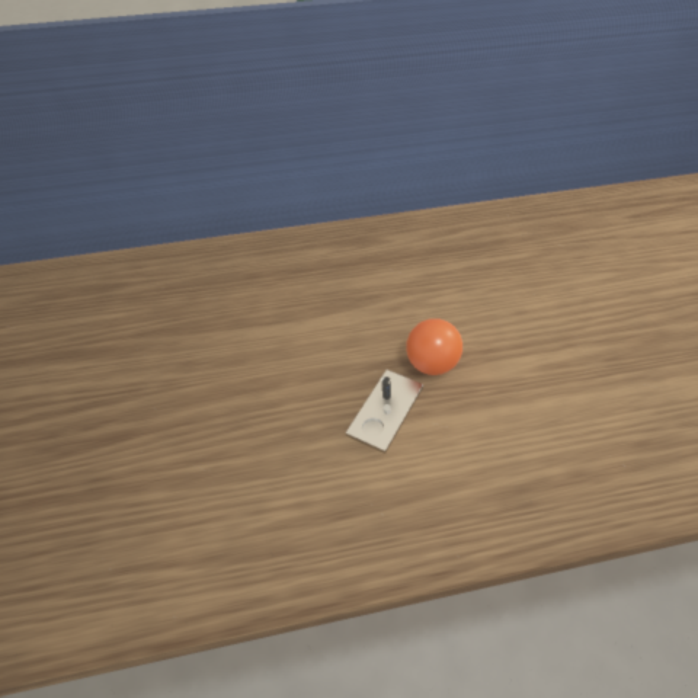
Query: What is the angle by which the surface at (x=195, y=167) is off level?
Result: 90°
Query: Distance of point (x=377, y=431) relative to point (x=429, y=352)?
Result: 11 cm
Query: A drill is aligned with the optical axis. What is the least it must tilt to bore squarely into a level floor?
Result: 39°
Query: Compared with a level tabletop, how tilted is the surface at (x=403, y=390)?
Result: 0°
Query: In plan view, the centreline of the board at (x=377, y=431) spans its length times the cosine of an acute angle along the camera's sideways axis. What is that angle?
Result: 59°
